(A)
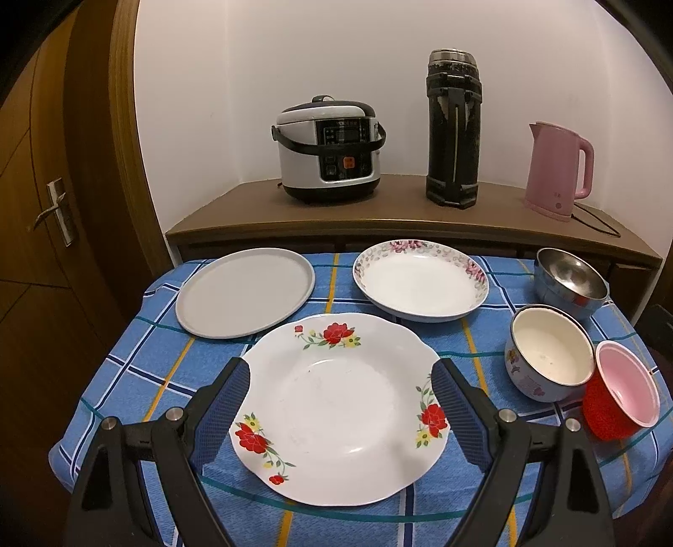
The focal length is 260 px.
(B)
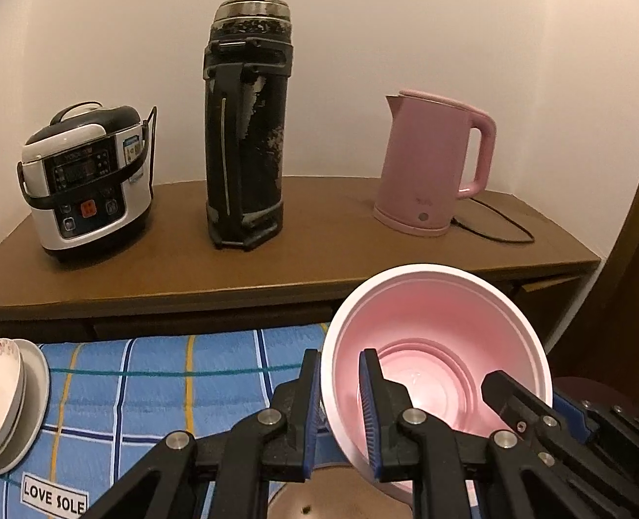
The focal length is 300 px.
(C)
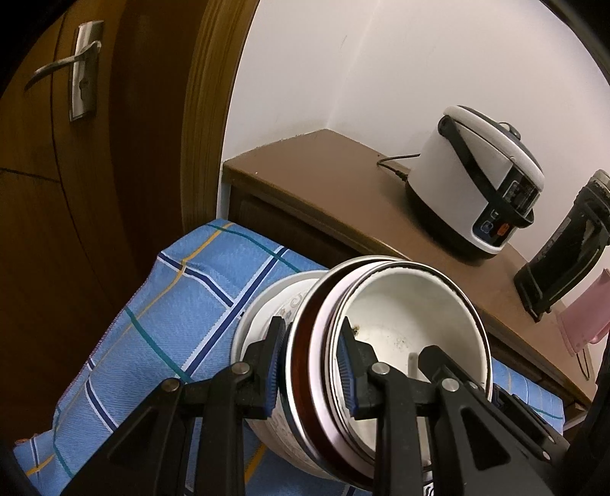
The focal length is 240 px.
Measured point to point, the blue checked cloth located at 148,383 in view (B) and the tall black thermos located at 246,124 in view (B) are 0.305m apart.
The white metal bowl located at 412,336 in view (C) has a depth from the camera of 0.142m.
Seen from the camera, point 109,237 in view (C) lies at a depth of 0.343m.
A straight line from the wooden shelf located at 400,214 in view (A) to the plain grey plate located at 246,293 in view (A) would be 0.279m long.
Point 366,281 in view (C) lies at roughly 0.107m from the camera.
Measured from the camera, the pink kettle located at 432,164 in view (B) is 0.431m away.
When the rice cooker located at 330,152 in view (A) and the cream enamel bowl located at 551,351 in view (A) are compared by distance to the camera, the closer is the cream enamel bowl.
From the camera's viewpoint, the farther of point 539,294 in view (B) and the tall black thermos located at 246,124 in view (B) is point 539,294 in view (B).
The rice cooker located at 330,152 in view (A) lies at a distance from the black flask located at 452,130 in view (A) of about 0.222m.
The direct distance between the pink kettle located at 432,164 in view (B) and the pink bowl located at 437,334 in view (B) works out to 0.353m.
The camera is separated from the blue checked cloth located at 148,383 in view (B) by 0.255m.
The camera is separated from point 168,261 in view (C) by 0.226m.
